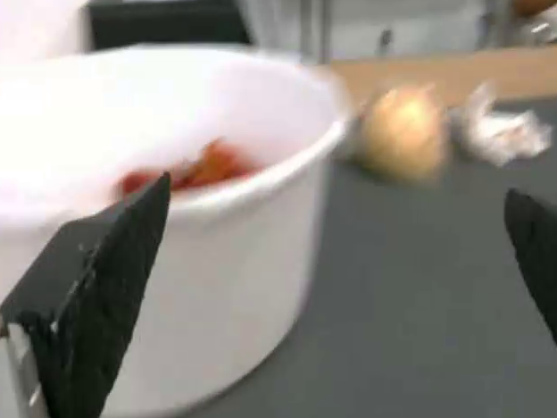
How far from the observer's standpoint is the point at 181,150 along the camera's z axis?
0.350 meters

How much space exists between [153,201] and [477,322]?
0.224 metres

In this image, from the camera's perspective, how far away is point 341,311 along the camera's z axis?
0.915 feet

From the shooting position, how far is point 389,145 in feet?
1.295

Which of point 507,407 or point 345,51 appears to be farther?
point 345,51

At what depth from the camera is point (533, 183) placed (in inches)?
16.18

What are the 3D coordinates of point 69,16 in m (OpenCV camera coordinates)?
(-0.330, -0.229, 0.698)

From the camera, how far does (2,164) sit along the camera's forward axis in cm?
28.1

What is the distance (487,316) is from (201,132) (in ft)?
0.757

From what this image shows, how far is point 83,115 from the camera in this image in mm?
332

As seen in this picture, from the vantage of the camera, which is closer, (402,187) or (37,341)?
(37,341)

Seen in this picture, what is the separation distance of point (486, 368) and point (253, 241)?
0.148m

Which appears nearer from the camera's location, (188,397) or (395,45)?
(188,397)

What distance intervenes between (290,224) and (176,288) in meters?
0.059

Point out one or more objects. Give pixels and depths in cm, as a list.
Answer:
- crumpled white tissue [499,132]: 43.5 cm

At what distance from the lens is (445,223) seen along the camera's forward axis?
357mm

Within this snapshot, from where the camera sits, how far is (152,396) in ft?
0.675

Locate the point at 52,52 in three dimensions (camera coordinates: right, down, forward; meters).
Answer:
(-0.356, -0.186, 0.700)
